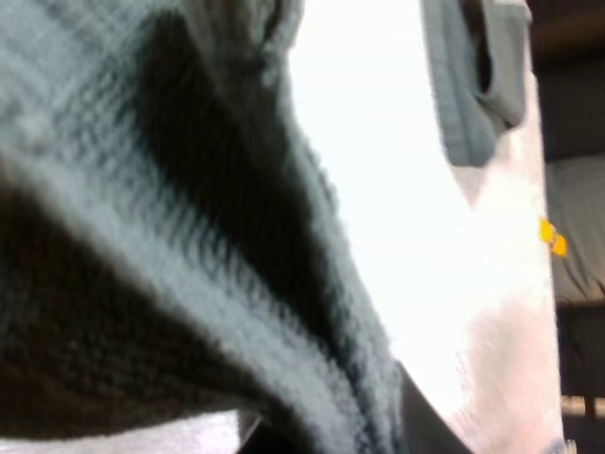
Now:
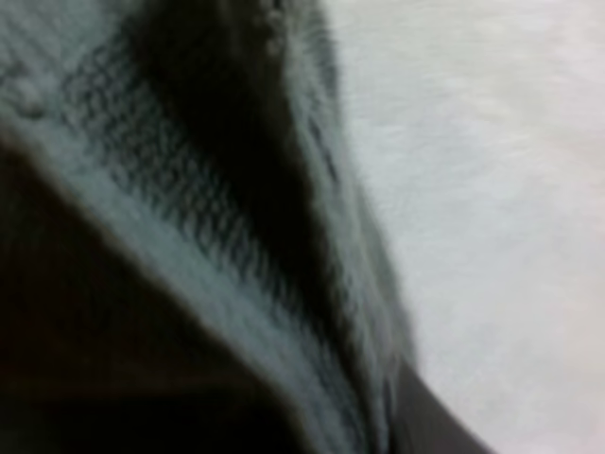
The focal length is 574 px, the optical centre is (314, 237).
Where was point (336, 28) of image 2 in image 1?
out of view
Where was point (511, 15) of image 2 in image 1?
out of view
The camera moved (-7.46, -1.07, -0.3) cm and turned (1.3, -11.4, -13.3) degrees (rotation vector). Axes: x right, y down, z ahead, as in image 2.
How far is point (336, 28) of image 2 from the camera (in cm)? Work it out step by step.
Same point in image 1: out of view, so can't triangulate
Depth by eye: about 23.0 cm
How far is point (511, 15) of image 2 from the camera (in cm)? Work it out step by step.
Same point in image 1: out of view, so can't triangulate
Depth by eye: about 31.1 cm
